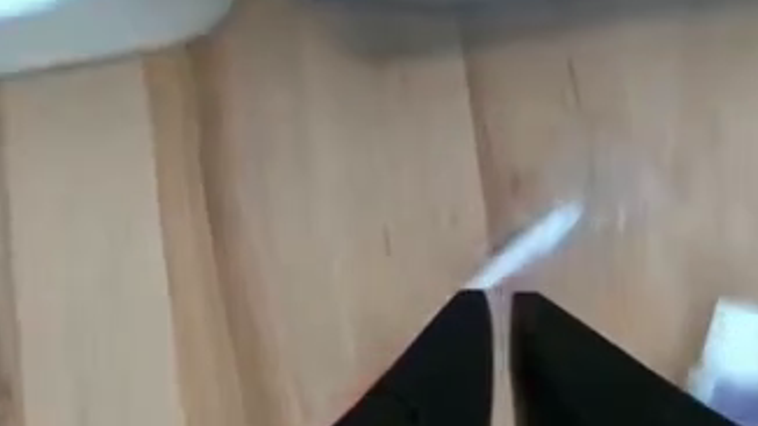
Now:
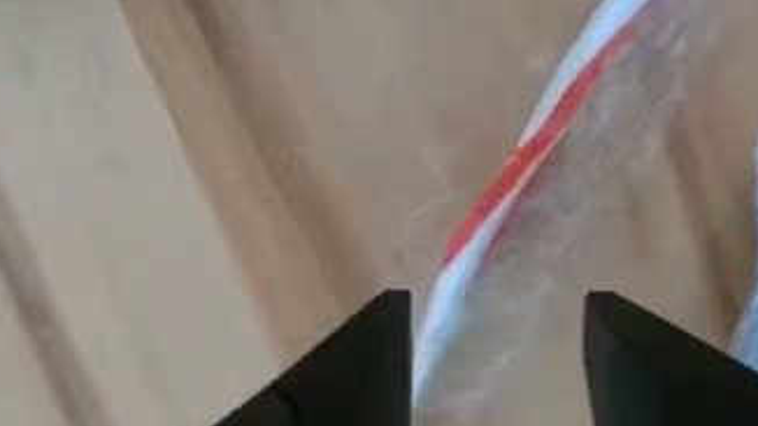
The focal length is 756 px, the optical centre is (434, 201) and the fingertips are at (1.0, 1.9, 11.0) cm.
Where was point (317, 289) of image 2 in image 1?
[237, 418]
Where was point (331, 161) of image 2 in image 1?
[276, 327]
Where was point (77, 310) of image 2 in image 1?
[37, 394]
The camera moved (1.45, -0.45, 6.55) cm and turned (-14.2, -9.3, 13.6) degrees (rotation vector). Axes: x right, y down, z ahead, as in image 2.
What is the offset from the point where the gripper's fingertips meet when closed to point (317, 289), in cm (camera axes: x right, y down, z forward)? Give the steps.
Same point in image 1: (237, 418)
Lens distortion: small
Without the rotation = (237, 418) rotated by (14.2, 9.3, -13.6) degrees = (400, 247)
Parallax in x = 400 - 317 = 83 px
Pixels from centre = 400 - 434 = -34 px
Depth = (focal length · move right - pixels from centre · move ahead) / parallax = (756 · 1.45 - (-34) · 6.55) / 83 = (1096.2 - (-222.7)) / 83 = 1318.9 / 83 = 15.9 cm
Right of the camera = (x - centre x) · depth / focal length = (317 - 434) · 15.9 / 756 = -2.5 cm
Down from the camera = (y - centre y) · depth / focal length = (289 - 201) · 15.9 / 756 = 1.9 cm
Offset = (right, down, depth) - fingertips = (-2.5, 1.9, 15.9) - (1.0, 1.9, 11.0) = (-3.5, 0.0, 4.9) cm
Between the fingers? no
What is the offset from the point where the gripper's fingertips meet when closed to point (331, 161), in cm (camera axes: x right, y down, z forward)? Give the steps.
Same point in image 1: (276, 327)
Lens distortion: small
Without the rotation = (276, 327) rotated by (14.2, 9.3, -13.6) degrees = (413, 157)
Parallax in x = 413 - 331 = 82 px
Pixels from centre = 413 - 434 = -21 px
Depth = (focal length · move right - pixels from centre · move ahead) / parallax = (756 · 1.45 - (-21) · 6.55) / 82 = (1096.2 - (-137.55)) / 82 = 1233.75 / 82 = 15.0 cm
Right of the camera = (x - centre x) · depth / focal length = (331 - 434) · 15.0 / 756 = -2.0 cm
Down from the camera = (y - centre y) · depth / focal length = (161 - 201) · 15.0 / 756 = -0.8 cm
Offset = (right, down, depth) - fingertips = (-2.0, -0.8, 15.0) - (1.0, 1.9, 11.0) = (-3.0, -2.7, 4.0) cm
Between the fingers? no
